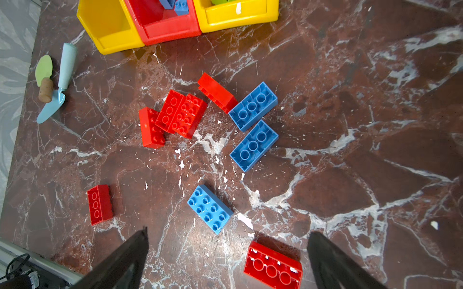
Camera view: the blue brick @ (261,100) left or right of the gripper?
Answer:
Hmm, right.
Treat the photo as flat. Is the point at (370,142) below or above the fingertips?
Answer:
The point at (370,142) appears above the fingertips in the photo.
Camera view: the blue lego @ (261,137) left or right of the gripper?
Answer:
Hmm, right.
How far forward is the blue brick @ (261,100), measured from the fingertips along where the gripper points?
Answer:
About 0.177 m.
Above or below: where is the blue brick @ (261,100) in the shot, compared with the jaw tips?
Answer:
In the shot, the blue brick @ (261,100) is above the jaw tips.
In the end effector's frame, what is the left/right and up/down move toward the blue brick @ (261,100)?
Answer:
Move the gripper 0.050 m right and 0.036 m up.
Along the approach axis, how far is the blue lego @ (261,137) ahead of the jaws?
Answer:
The blue lego @ (261,137): 0.146 m.
